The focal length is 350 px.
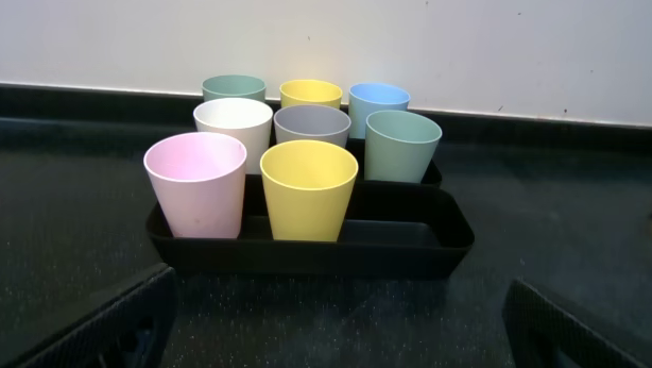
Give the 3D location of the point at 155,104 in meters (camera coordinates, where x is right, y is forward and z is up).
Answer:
(-0.237, 0.475, 0.110)

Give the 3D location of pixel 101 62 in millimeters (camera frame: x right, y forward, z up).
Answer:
(-301, 456, 163)

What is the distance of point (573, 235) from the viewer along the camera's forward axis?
35.7cm

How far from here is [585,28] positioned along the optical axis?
17.38 inches

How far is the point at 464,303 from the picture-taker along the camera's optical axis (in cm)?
27.2

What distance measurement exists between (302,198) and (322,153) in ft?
0.203

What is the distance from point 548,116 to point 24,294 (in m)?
0.630

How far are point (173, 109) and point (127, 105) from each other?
64mm

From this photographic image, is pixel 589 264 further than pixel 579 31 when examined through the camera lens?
No

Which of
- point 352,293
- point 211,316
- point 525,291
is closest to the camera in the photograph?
point 525,291

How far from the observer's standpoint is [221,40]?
442 mm

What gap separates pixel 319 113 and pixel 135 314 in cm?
30.4

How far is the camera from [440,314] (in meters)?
0.261

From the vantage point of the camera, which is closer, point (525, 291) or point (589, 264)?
point (525, 291)

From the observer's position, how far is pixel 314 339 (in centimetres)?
23.6

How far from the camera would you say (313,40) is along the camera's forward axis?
432 millimetres

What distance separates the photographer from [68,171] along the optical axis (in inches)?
15.18

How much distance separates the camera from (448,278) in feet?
0.963

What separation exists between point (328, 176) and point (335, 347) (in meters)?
0.133

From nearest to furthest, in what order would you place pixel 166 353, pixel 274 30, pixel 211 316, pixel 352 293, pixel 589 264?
pixel 166 353
pixel 211 316
pixel 352 293
pixel 589 264
pixel 274 30

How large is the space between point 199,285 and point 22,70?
435mm

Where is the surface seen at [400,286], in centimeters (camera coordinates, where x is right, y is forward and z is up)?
(6.1, 28.2, -8.4)

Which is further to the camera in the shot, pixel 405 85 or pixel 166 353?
pixel 405 85
